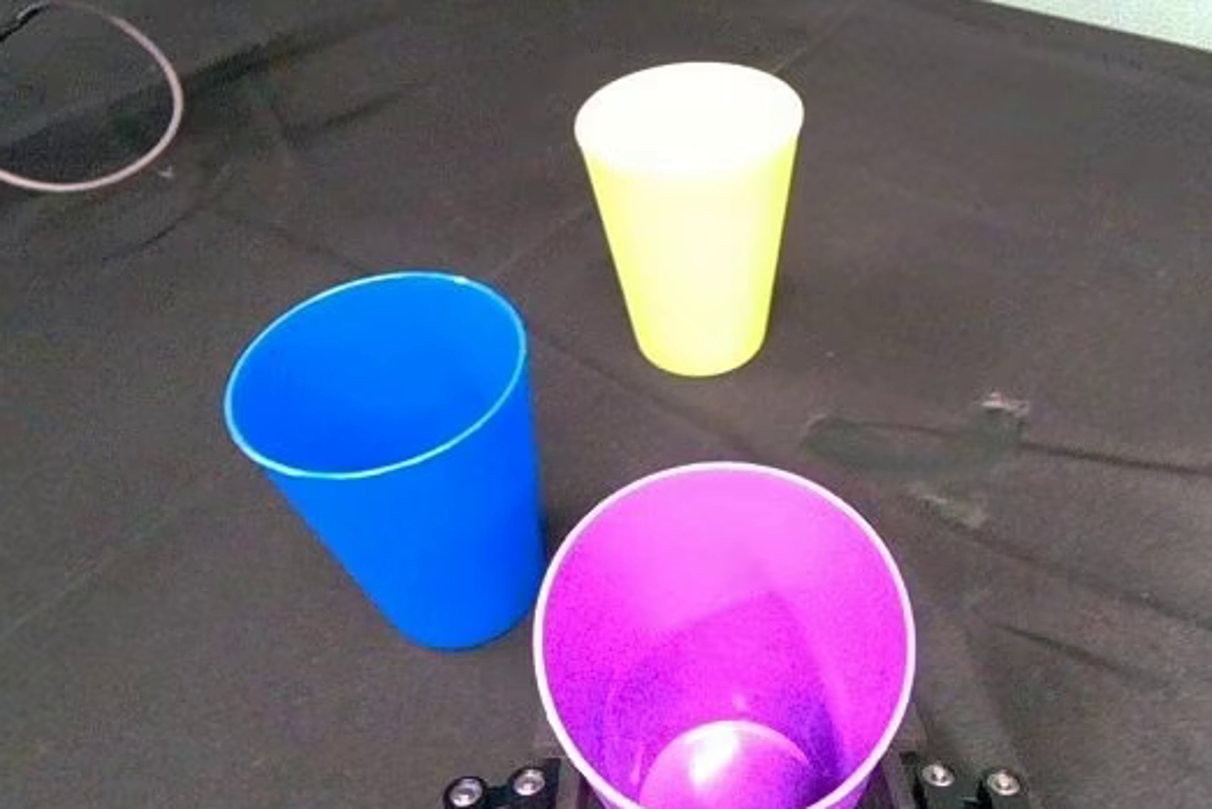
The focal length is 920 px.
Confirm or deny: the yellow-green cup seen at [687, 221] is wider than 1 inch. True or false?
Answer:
true
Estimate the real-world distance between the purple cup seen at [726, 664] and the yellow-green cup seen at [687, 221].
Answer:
4.7 inches
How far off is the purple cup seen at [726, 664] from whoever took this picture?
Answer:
7.4 inches
